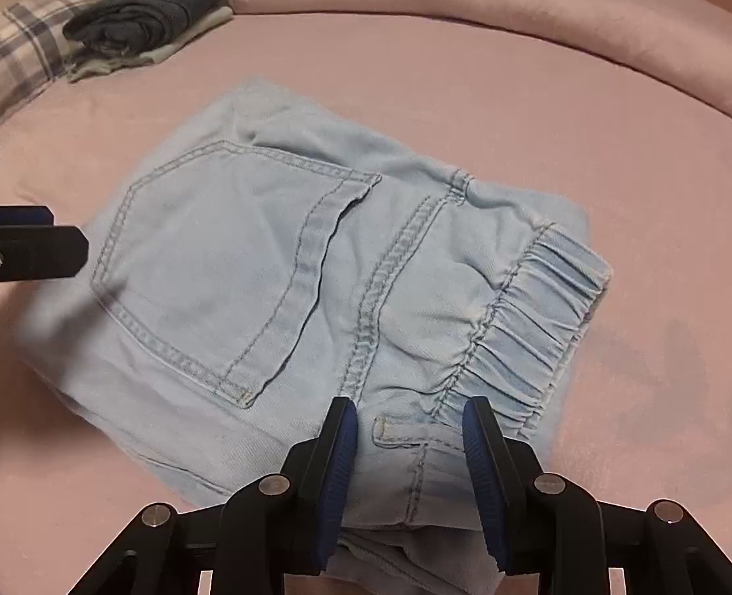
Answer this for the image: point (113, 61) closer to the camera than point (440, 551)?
no
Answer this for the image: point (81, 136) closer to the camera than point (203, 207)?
no
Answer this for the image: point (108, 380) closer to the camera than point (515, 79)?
yes
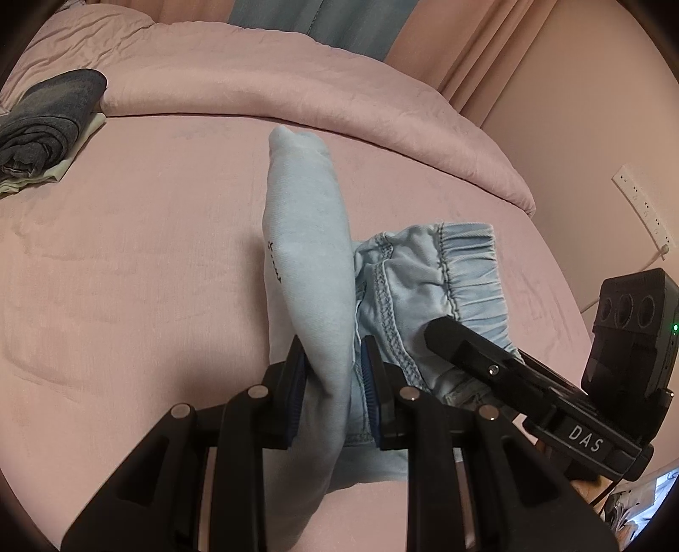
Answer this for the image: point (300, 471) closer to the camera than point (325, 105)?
yes
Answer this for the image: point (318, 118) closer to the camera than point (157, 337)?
no
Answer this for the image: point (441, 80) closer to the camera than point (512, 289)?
no
